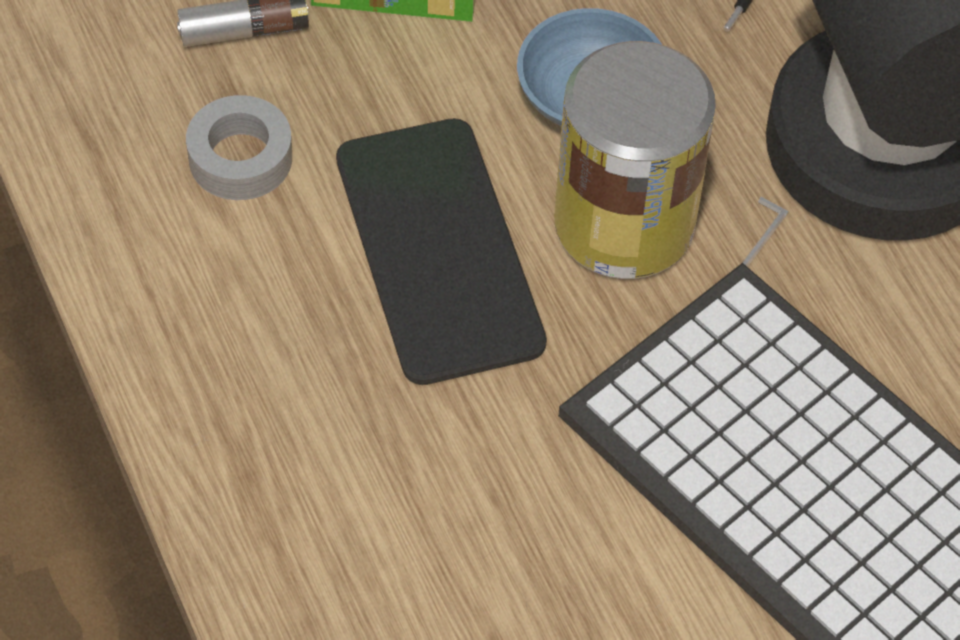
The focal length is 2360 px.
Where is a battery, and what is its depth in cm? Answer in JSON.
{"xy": [240, 20], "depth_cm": 128.9}
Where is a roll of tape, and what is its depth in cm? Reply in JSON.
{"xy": [239, 122], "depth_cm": 126.0}
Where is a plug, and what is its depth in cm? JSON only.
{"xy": [738, 10], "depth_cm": 131.7}
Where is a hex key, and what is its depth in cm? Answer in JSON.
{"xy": [768, 231], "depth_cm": 123.8}
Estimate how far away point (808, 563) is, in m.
1.12
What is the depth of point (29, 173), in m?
1.25
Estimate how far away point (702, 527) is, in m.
1.13
